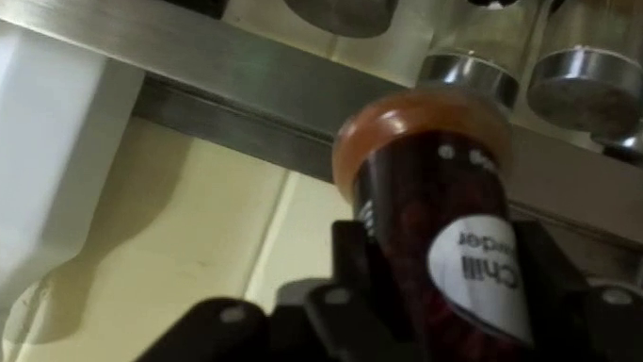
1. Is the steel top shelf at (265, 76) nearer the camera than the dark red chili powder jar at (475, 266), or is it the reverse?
the dark red chili powder jar
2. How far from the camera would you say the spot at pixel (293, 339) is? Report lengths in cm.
approximately 12.0 centimetres
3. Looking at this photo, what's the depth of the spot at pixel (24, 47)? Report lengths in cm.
approximately 25.0 centimetres
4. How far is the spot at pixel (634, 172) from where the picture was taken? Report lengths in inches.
approximately 9.6 inches
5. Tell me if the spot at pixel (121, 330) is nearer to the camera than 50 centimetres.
yep
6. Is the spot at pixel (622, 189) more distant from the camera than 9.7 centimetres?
yep
